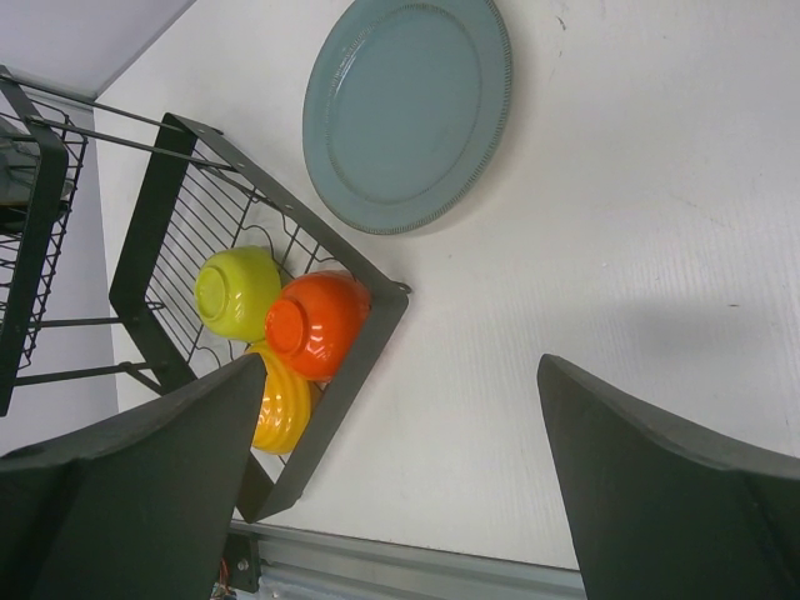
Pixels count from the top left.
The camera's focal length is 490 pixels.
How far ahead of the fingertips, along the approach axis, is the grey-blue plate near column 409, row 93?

About 33.0 centimetres along the axis.

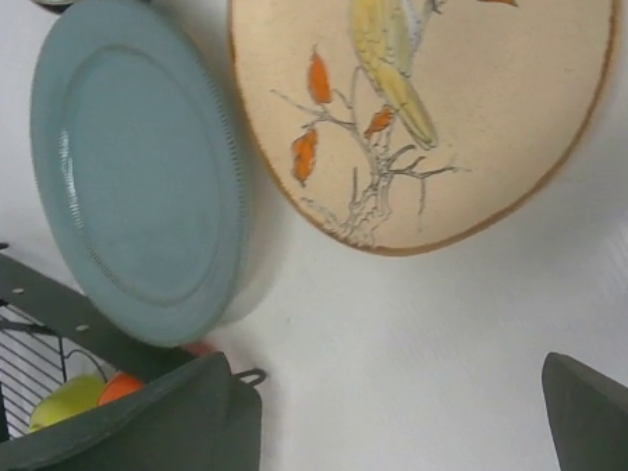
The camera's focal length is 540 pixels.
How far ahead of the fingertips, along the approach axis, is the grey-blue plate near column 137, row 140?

About 22.4 centimetres along the axis.

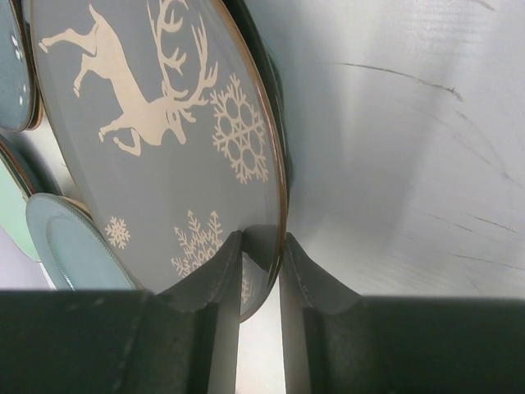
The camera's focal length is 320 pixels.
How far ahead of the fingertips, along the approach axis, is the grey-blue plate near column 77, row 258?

About 9.3 centimetres along the axis.

